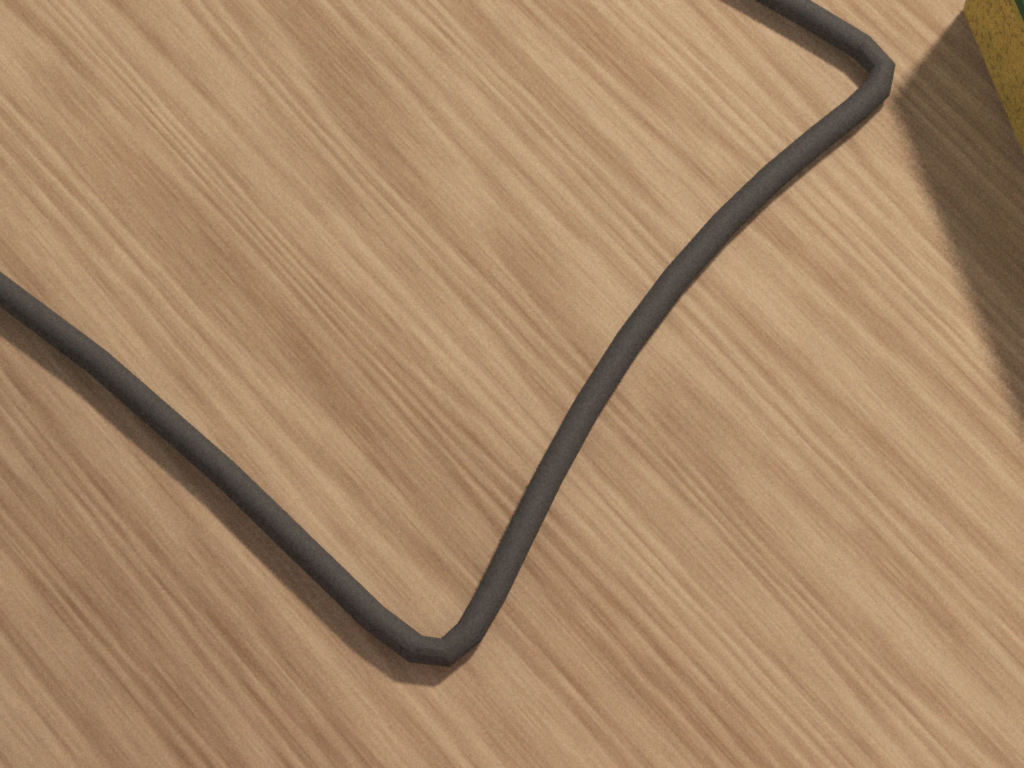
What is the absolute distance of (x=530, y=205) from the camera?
0.593 metres

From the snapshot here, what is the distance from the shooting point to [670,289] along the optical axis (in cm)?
57.8

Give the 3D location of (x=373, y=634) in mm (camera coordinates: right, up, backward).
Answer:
(-28, -51, -548)

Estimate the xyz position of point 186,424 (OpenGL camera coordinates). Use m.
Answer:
(-0.069, -0.009, -0.565)

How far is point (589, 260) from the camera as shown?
58.7cm

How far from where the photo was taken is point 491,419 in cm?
57.2

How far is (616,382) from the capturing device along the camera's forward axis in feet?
1.873

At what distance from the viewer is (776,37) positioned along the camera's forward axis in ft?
2.006

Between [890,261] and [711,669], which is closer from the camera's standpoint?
[711,669]

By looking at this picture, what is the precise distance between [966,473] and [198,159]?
0.601 feet

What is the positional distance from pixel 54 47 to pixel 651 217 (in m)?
0.142

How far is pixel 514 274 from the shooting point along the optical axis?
0.586 metres

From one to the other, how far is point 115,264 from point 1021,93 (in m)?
0.203

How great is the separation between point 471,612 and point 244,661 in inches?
1.88

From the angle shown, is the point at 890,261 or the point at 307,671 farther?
the point at 890,261

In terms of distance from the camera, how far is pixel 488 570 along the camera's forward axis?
553 mm

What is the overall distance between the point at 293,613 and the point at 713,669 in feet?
0.288

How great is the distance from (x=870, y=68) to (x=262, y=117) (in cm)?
13.8

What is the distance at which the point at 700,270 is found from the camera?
1.913 ft

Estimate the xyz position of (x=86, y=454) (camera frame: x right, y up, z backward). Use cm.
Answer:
(-9.1, -1.5, -56.7)
